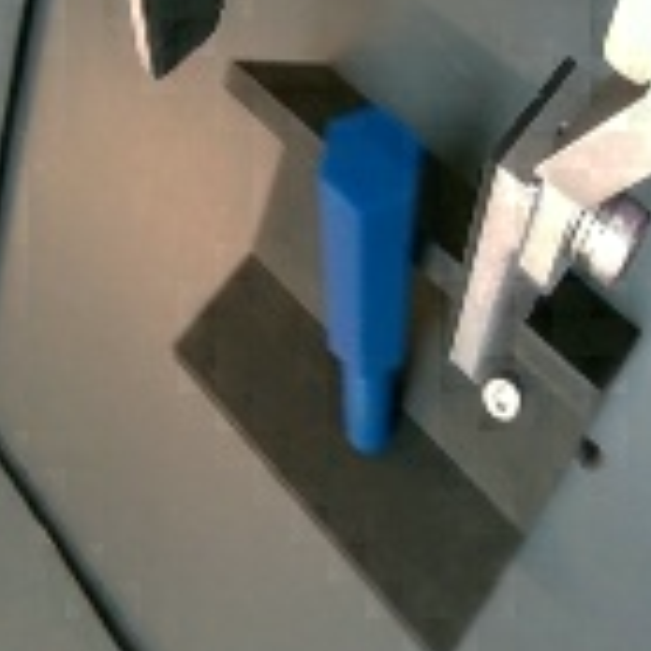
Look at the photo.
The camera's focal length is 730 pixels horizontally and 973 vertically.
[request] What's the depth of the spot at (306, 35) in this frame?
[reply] 251 millimeters
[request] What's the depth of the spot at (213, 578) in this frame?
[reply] 318 millimeters
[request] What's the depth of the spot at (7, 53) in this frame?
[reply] 325 millimeters
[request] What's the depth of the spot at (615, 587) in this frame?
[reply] 223 millimeters
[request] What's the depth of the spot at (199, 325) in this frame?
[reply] 258 millimeters
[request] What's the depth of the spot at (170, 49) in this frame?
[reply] 165 millimeters
